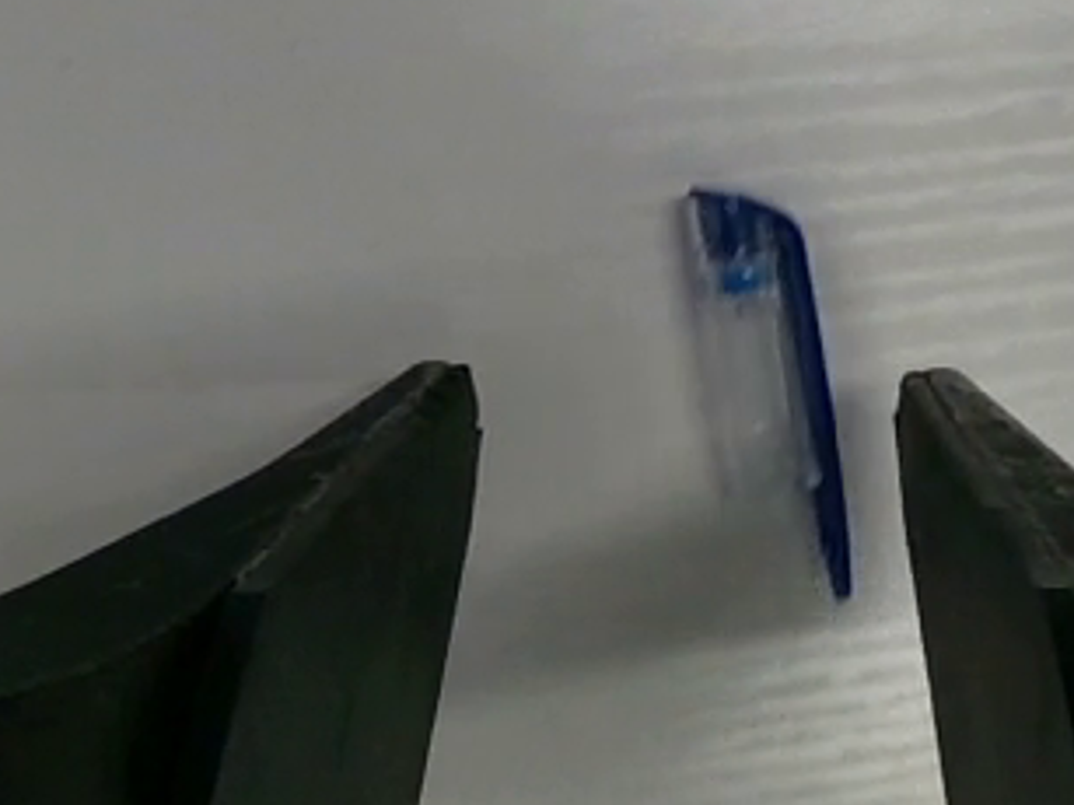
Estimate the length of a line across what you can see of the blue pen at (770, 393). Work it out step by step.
True size ~ 1.4 cm
Opposite edges: (709, 402), (827, 386)
Apparent size = sqrt((827 - 709)**2 + (402 - 386)**2) = 119 px
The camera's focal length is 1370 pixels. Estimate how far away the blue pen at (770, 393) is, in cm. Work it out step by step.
Distance = focal length * true size / apparent size = 1370 * 1.4 / 119 = 16.1 cm
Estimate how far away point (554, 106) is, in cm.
15.4
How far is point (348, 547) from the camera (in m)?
0.105
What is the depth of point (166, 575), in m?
0.089
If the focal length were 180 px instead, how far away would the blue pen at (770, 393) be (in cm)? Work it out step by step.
Distance = focal length * true size / apparent size = 180 * 1.4 / 119 = 2.1 cm
